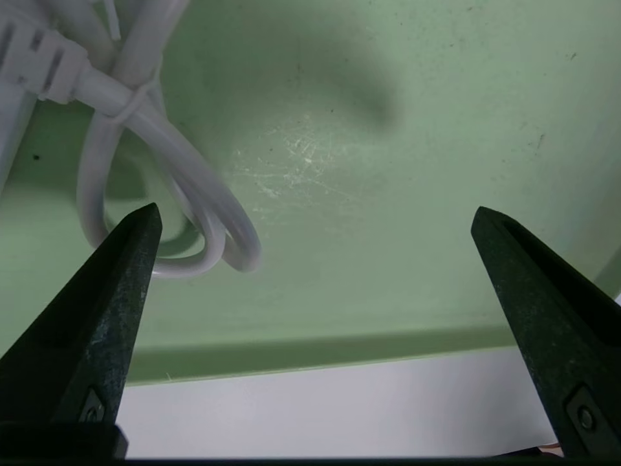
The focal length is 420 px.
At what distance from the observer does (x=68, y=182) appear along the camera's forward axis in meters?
0.12

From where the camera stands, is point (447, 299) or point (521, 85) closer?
point (521, 85)

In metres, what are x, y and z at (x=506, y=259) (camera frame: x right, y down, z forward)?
(0.049, 0.007, 0.108)

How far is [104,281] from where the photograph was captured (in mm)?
84

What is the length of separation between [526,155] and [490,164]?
1.8 cm

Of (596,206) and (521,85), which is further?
(596,206)

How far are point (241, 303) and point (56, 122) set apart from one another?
98 mm

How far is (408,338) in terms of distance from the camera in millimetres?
223

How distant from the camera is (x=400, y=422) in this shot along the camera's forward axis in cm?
28.7

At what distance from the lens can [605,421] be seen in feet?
0.25

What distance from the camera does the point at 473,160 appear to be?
0.563 ft

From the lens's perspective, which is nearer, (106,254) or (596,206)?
(106,254)

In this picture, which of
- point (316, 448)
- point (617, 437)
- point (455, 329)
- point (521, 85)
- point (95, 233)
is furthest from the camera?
point (316, 448)

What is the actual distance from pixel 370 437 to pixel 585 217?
0.19 meters

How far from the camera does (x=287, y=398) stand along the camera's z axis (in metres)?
0.23

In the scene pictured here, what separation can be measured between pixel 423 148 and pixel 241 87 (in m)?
0.07

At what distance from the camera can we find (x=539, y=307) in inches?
3.69

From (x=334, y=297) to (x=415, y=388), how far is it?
0.12m

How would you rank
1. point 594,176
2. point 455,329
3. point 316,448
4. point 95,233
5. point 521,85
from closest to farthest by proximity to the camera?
point 95,233, point 521,85, point 594,176, point 455,329, point 316,448

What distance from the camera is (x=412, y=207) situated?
7.00 inches

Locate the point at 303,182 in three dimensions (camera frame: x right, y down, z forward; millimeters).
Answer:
(-3, -18, 151)

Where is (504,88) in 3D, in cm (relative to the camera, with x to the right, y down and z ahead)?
(7.0, -5.2, 15.6)
